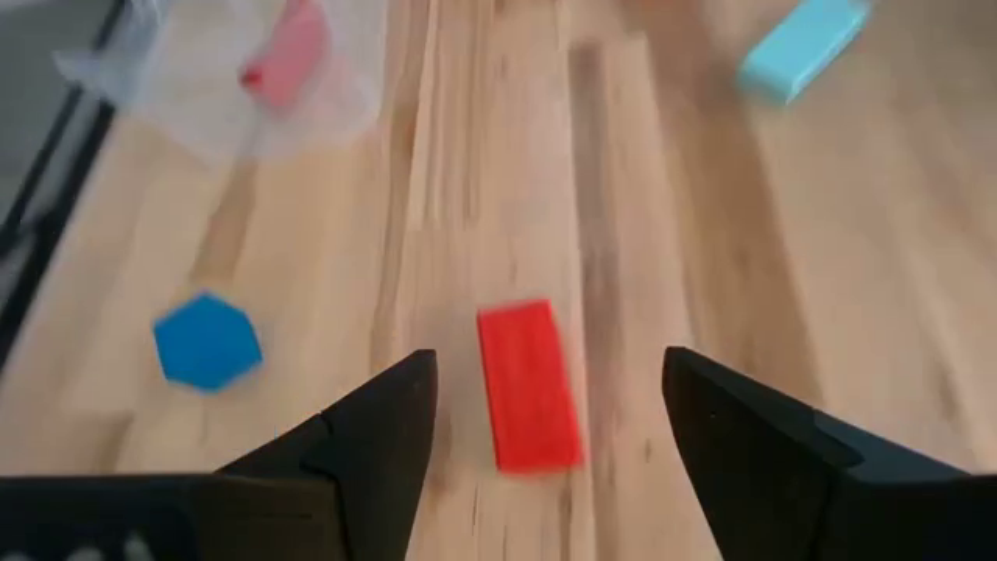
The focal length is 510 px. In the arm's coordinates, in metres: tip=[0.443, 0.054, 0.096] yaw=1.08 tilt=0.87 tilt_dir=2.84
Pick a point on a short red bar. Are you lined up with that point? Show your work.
Short red bar: pixel (527, 384)
Spot straight below the gripper: (592, 449)
Error right in the image ≈ -0.020 m
Error up in the image ≈ 0.019 m
Image right, in the arm's axes = (cos(yaw), sin(yaw)) = (cos(1.08), sin(1.08)) = (0.471, 0.882)
Image up, in the arm's axes = (-sin(yaw), cos(yaw)) = (-0.882, 0.471)
Move = error right * image right + error up * image up = -0.020 * (0.471, 0.882) + 0.019 * (-0.882, 0.471) = (-0.026, -0.009) m
Goal = tip + move = (0.443, 0.054) + (-0.026, -0.009) = (0.417, 0.045) m
Length of the move = sqrt((-0.026)^2 + (-0.009)^2) = 0.028 m
Lined up (within 0.02 m)? 0.028 >= 0.02, so no
